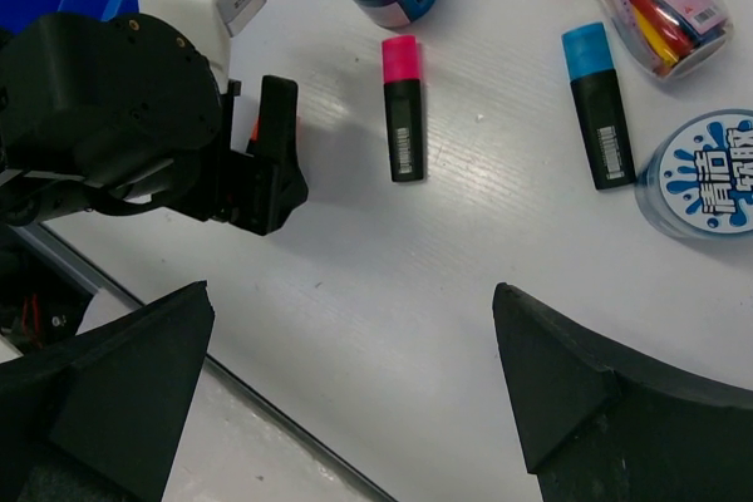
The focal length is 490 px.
The distance from the fingertips to the pink highlighter at (x=399, y=50) is 25.7cm.
Ignoring sideways offset, the blue-capped highlighter at (x=591, y=72) is ahead of the fingertips along the tool axis by 19.6cm.
Compared with the jaws, the blue-capped highlighter at (x=591, y=72) is off to the right.
